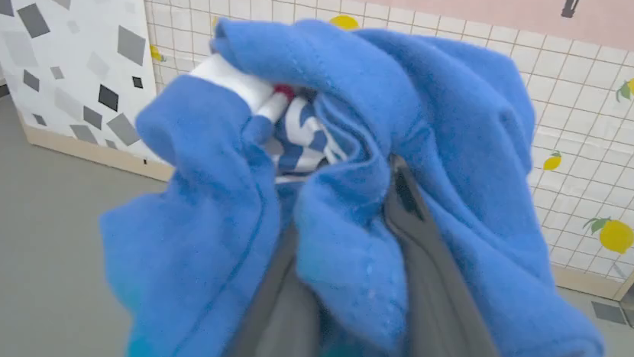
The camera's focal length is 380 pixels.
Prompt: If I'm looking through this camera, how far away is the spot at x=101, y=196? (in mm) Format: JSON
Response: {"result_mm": 1129}

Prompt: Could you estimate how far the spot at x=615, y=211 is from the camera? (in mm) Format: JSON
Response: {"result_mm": 774}

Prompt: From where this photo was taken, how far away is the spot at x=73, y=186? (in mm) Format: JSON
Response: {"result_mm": 1155}

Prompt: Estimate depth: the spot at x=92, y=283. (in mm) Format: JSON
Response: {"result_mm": 909}

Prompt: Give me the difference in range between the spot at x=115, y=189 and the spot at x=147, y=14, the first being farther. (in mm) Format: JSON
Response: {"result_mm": 307}

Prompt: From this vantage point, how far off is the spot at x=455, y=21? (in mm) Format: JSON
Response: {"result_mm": 659}

